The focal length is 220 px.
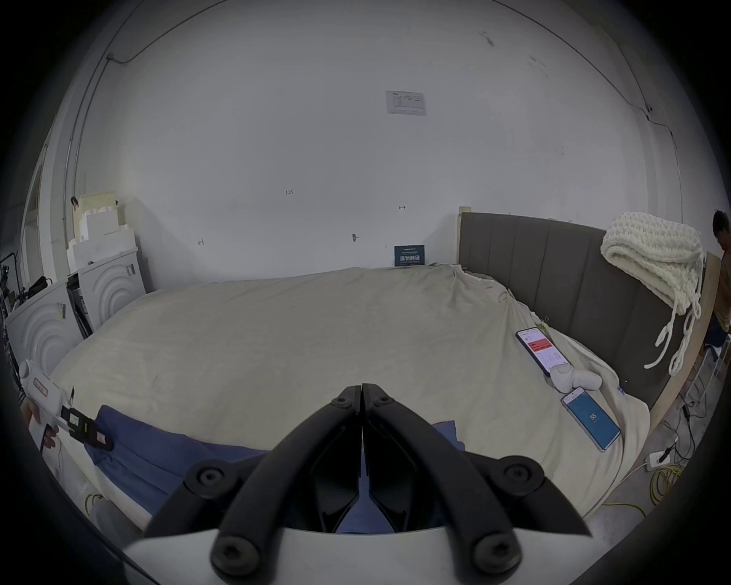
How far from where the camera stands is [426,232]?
1180 mm

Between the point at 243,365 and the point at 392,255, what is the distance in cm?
97.1

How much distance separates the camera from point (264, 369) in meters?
0.432

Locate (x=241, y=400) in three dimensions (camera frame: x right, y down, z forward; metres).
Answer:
(-0.242, 0.209, 0.343)

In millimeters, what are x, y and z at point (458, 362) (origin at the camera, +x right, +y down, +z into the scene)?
(199, 148, 426)

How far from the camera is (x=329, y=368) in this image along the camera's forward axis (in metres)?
0.441

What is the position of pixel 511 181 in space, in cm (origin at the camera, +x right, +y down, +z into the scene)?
(93.9, -72.5, 107.4)

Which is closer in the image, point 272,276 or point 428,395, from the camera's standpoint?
point 428,395

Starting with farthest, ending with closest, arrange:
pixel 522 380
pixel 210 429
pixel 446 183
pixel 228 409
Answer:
pixel 446 183 → pixel 522 380 → pixel 228 409 → pixel 210 429

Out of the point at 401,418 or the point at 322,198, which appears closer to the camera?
the point at 401,418

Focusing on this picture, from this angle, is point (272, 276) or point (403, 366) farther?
point (272, 276)

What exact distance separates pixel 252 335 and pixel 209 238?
961 millimetres

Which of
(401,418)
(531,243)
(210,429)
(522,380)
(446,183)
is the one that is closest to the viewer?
(401,418)

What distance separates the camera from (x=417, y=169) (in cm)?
105.2

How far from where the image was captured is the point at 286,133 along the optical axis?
93.1 centimetres

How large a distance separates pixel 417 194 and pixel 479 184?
415 mm

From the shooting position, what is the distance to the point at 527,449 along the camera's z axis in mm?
210

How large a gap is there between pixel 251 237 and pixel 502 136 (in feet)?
5.576

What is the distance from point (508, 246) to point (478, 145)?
2.640 feet

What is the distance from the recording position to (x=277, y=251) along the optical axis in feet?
3.820

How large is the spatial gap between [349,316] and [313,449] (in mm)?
599

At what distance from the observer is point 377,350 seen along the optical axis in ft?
1.612

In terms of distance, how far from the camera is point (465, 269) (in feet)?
3.310
